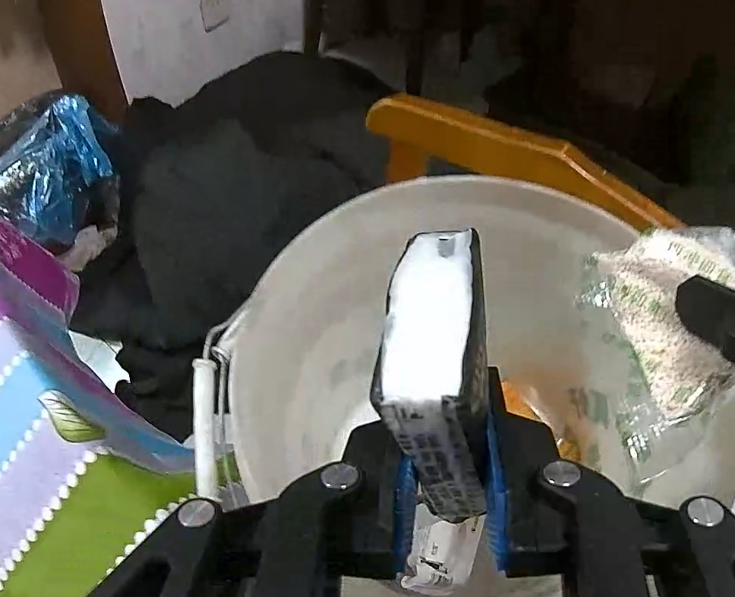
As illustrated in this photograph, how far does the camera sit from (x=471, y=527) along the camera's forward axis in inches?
11.92

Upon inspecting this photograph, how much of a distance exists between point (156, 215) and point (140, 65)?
1.485 ft

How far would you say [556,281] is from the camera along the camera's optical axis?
0.927 feet

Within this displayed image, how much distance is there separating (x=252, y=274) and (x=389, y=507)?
0.69 metres

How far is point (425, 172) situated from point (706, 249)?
24.6cm

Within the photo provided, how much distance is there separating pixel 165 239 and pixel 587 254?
28.66 inches

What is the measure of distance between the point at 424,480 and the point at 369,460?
18mm

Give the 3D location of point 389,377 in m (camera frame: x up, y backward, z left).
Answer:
(-0.013, -0.079, -0.004)

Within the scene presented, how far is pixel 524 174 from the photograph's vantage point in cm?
28.3

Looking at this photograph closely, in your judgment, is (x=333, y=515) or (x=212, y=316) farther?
(x=212, y=316)

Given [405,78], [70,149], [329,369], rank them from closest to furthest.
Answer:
[329,369], [70,149], [405,78]

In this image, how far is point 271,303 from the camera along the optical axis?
217 millimetres

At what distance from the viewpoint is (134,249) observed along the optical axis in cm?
89.2

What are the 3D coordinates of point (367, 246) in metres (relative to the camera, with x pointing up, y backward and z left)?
(0.029, -0.262, 0.000)

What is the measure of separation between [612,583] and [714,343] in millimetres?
91

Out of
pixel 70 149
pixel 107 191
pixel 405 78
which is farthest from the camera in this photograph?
pixel 405 78

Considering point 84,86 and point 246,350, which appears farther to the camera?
point 84,86

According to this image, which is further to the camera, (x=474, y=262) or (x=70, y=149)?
(x=70, y=149)

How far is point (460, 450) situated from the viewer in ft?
0.28

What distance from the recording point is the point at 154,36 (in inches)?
35.69

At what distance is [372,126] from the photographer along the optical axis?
0.33m

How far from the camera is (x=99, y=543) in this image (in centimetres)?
17.1

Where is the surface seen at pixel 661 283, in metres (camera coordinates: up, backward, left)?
(0.004, -0.126, -0.093)
